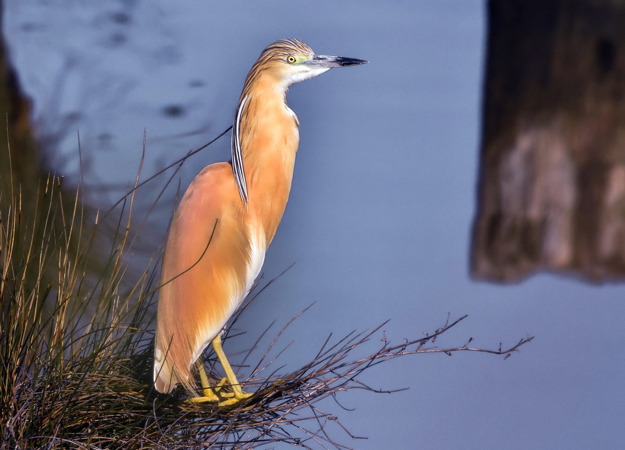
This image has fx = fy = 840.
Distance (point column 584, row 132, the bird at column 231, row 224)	496 millimetres
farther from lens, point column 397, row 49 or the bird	Point column 397, row 49
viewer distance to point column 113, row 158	1140 millimetres
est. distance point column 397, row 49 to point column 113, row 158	405 millimetres
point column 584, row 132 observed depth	1082 millimetres
